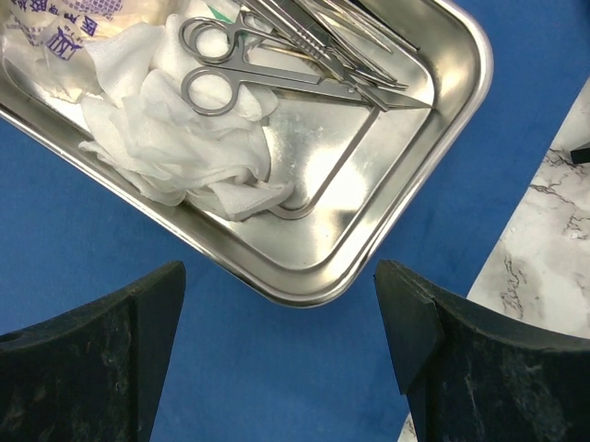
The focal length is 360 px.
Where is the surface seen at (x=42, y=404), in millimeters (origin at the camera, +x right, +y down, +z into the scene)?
(-45, 33, 64)

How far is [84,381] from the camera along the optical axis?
77 mm

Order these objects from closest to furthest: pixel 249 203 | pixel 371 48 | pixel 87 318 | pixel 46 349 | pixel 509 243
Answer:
pixel 46 349
pixel 87 318
pixel 249 203
pixel 371 48
pixel 509 243

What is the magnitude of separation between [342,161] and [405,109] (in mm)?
47

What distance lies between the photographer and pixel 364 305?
0.713 feet

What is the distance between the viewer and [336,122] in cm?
20.9

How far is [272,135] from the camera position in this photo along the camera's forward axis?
0.685ft

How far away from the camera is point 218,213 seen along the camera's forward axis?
18.6 cm

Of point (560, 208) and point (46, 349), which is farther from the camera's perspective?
point (560, 208)

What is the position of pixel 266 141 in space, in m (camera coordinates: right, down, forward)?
(-0.017, -0.047, 0.209)

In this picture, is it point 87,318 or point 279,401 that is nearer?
point 87,318

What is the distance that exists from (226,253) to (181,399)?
10.5 cm

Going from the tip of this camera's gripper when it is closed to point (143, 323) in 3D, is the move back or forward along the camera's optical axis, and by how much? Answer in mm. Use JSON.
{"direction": "back", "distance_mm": 42}

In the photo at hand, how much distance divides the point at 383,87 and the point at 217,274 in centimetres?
14.5

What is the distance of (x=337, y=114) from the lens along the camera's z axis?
0.208m

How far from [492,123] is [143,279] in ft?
0.666

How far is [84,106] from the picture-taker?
0.566ft

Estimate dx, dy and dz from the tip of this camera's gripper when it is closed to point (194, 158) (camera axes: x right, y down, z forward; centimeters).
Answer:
(-4.1, -4.8, 2.0)

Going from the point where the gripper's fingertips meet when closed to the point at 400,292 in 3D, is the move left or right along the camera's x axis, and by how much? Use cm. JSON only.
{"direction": "right", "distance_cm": 4.0}

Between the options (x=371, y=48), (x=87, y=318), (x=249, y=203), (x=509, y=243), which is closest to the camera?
(x=87, y=318)

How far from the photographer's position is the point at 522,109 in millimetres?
209

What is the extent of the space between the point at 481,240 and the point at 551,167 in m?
0.065

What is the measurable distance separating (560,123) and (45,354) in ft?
0.855

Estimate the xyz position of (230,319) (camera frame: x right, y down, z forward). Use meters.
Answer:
(-0.039, 0.058, 0.216)

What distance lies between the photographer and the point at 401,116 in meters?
0.209

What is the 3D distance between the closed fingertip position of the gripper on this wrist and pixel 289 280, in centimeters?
5.2

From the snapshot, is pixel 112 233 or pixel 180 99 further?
pixel 112 233
